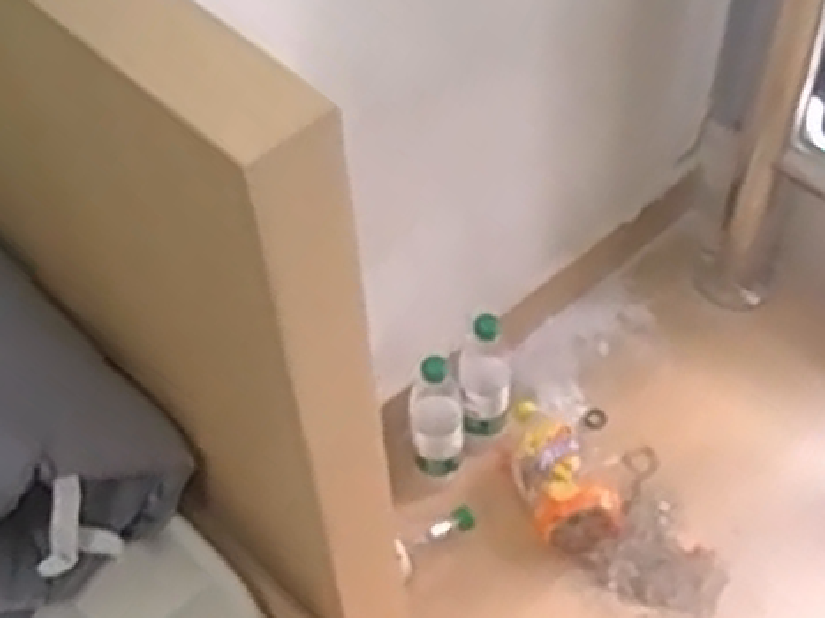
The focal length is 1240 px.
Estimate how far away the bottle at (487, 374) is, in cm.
165.4
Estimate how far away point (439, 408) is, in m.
1.570
